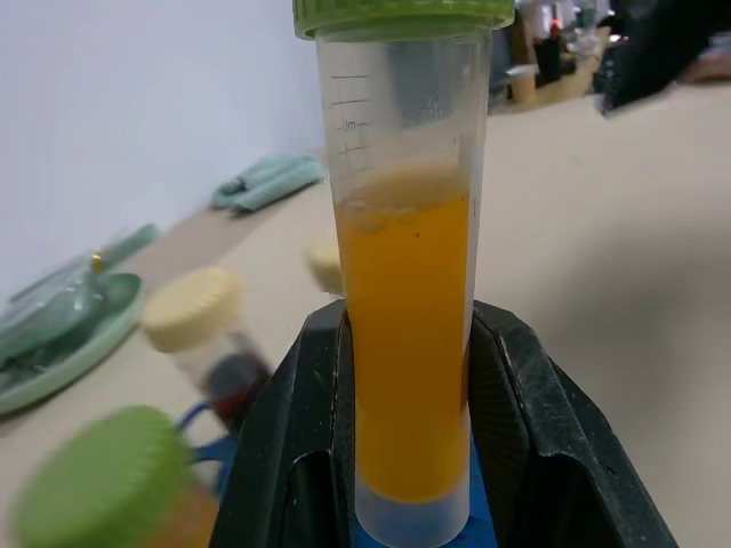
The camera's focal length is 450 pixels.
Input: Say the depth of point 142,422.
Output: 102mm or so.
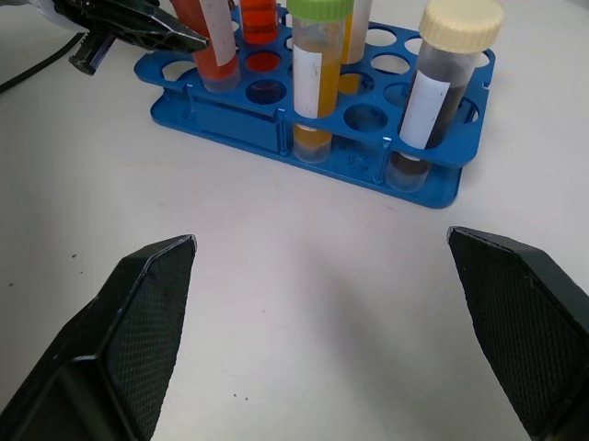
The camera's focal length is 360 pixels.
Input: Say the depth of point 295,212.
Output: 246mm or so.
